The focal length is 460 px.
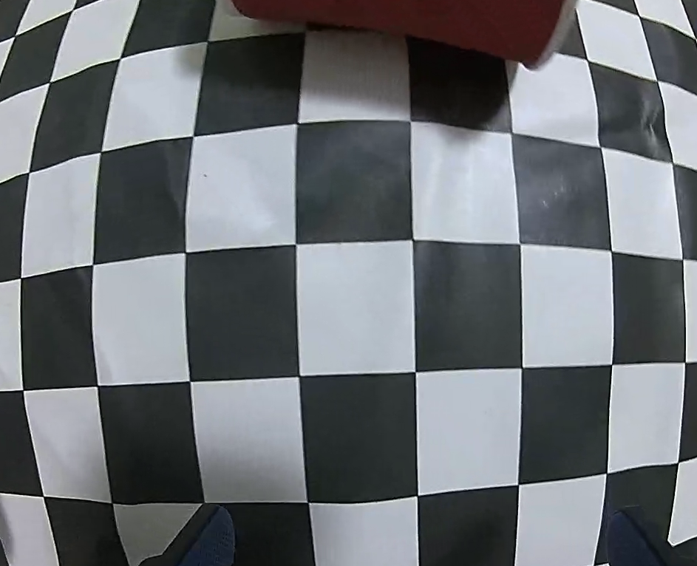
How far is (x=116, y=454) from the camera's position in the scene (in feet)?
0.481

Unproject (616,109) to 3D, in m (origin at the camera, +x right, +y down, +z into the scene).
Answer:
(0.109, -0.081, 0.162)

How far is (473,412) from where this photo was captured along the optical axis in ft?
0.490

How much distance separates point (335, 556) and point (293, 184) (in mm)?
133

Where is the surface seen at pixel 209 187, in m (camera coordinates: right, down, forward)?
(-0.050, -0.035, 0.156)

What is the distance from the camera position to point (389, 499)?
0.146m

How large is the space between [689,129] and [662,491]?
0.170 m

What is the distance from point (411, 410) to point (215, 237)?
0.090 metres

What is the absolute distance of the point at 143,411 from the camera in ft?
0.486

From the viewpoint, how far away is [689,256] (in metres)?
0.157

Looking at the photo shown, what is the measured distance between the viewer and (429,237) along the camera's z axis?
0.508 ft

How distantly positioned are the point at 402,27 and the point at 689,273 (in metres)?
0.151

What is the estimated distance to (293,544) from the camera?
0.471ft

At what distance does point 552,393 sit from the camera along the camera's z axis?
0.150 m

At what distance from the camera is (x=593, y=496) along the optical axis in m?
0.146

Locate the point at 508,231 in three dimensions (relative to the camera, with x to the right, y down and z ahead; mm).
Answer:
(56, -20, 156)

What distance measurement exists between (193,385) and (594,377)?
0.482 feet

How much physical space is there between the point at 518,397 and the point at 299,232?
0.314ft
